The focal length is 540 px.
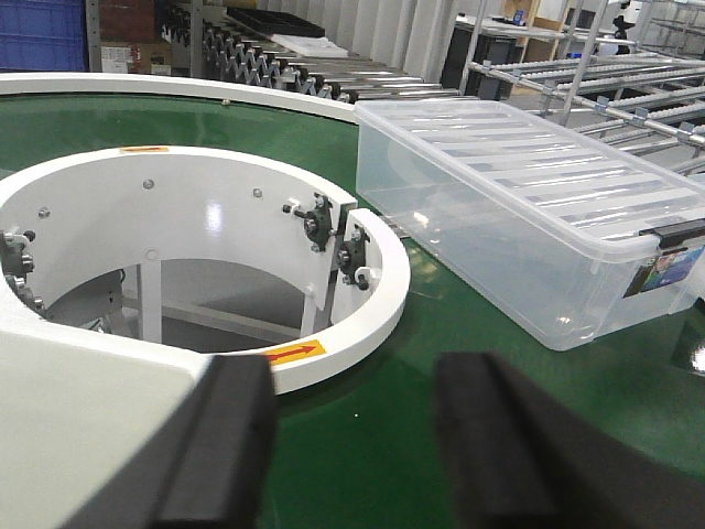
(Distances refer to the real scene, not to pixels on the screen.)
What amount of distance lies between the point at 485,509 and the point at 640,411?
0.643m

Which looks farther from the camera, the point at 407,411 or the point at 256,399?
the point at 407,411

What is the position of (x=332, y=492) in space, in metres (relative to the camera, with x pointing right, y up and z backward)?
(-0.017, -0.210, -0.469)

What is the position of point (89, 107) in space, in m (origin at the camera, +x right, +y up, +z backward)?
(-0.645, 0.343, -1.352)

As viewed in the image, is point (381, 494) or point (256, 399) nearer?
point (256, 399)

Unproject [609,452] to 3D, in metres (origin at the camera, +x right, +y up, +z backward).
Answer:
(0.038, -0.031, -0.082)

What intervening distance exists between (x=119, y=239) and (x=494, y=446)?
990 millimetres

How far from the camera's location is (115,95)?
146.9cm

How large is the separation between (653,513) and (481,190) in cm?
68.5

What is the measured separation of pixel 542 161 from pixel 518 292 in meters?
0.270

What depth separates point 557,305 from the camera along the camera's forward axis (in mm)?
674

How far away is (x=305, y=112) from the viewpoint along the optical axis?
157.7cm

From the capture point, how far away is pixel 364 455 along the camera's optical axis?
50.8 centimetres

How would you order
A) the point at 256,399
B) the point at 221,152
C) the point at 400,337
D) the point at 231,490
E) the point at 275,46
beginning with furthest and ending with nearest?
1. the point at 275,46
2. the point at 221,152
3. the point at 400,337
4. the point at 256,399
5. the point at 231,490

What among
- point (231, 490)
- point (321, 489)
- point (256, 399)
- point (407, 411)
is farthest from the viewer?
point (407, 411)

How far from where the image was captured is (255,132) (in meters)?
1.367

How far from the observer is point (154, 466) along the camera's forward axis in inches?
3.19

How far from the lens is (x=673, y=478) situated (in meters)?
0.075

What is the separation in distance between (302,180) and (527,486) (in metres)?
0.826

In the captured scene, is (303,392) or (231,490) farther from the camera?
(303,392)

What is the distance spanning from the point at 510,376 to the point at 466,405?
1.1cm

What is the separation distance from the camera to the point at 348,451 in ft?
1.671

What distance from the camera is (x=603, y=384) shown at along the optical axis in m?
0.657
